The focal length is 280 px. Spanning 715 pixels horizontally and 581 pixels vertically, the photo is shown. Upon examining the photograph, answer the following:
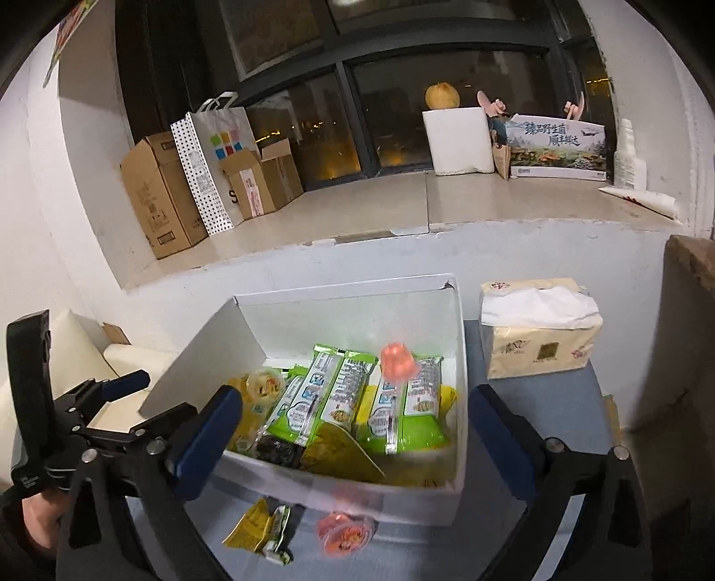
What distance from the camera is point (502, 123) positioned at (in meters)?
0.451

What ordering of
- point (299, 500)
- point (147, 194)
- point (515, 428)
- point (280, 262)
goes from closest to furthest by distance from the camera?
point (515, 428) → point (299, 500) → point (280, 262) → point (147, 194)

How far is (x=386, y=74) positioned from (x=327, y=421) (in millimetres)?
917

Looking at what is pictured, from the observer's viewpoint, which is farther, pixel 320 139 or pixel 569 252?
pixel 320 139

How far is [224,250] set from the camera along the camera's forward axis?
543 mm

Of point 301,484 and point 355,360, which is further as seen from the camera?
point 355,360

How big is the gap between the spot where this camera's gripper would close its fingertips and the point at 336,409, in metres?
0.144

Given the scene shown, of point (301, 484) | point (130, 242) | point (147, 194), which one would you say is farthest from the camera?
point (130, 242)

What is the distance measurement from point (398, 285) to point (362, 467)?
17.5 centimetres

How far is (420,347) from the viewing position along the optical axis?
0.315 meters

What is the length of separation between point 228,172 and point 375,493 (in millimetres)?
834

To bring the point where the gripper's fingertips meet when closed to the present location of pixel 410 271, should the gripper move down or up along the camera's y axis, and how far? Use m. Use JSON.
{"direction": "up", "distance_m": 0.093}

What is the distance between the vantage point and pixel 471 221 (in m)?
0.334

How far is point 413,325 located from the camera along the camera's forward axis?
0.299 metres

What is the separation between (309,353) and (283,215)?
0.418m

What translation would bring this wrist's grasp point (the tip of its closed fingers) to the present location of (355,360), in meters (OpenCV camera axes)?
(0.002, 0.025, 0.198)

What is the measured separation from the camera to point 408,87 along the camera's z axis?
628 millimetres

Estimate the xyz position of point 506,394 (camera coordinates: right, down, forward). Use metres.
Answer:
(0.167, 0.092, 0.253)

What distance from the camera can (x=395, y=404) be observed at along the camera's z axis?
0.241 m

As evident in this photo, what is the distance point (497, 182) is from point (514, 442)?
589mm

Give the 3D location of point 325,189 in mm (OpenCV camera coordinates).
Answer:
(-88, -386, 828)

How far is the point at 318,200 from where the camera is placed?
69.4 cm

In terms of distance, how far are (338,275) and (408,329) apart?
17.0 cm

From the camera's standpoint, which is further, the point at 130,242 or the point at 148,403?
the point at 130,242

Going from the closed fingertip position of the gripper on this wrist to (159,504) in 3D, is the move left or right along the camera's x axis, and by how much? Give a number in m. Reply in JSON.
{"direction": "left", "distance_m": 0.047}

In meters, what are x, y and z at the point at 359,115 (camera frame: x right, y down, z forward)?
(0.022, -0.598, 0.700)

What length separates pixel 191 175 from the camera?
63.9 cm
